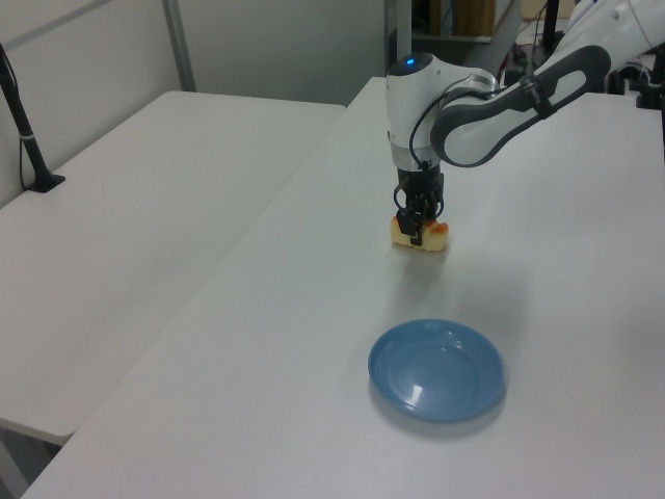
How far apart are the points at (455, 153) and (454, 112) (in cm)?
5.8
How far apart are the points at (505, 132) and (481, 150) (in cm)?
4.1
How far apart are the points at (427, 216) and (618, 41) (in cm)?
48.1
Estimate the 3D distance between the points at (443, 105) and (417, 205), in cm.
21.9
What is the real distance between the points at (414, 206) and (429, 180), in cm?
5.8
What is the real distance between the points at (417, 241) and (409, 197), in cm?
10.3
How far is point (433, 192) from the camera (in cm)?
114.6
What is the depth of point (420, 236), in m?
1.172
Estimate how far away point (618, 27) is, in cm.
82.6
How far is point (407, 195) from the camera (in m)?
1.114
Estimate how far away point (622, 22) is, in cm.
82.3
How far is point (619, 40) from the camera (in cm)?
83.2
